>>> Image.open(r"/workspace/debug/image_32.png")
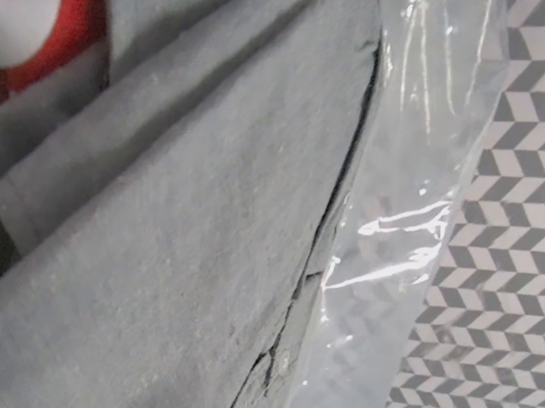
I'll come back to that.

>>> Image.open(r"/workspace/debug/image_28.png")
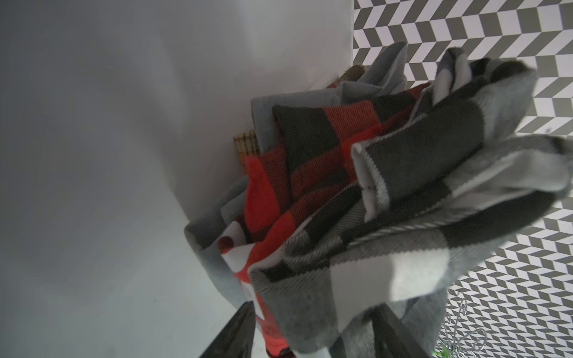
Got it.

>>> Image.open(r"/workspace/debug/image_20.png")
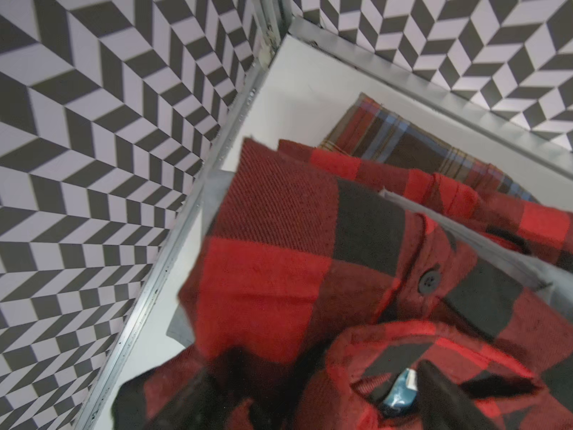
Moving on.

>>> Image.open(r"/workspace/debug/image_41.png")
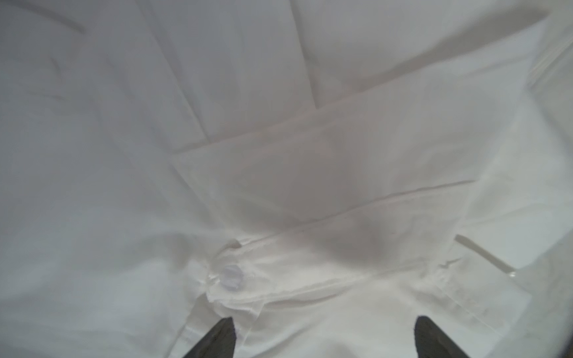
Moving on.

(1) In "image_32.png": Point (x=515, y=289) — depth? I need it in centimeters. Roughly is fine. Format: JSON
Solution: {"value_cm": 52}
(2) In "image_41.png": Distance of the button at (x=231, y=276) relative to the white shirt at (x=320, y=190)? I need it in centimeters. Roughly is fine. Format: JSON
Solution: {"value_cm": 7}
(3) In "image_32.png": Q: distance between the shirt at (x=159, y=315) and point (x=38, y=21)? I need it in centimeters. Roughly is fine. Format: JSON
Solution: {"value_cm": 5}
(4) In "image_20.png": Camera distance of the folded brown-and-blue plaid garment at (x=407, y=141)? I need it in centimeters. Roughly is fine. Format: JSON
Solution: {"value_cm": 26}
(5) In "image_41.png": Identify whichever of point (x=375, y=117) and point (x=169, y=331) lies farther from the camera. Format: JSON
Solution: {"value": "point (x=169, y=331)"}
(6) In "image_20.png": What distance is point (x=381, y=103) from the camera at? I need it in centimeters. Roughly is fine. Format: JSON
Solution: {"value_cm": 28}
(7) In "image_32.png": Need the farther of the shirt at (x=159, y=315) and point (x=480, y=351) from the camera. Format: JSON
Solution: {"value": "point (x=480, y=351)"}
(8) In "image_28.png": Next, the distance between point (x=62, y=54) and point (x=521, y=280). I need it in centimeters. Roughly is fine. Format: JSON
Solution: {"value_cm": 76}
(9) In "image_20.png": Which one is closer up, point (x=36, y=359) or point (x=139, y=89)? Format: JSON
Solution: {"value": "point (x=139, y=89)"}
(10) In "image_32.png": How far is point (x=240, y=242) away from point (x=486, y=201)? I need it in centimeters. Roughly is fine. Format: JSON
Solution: {"value_cm": 42}
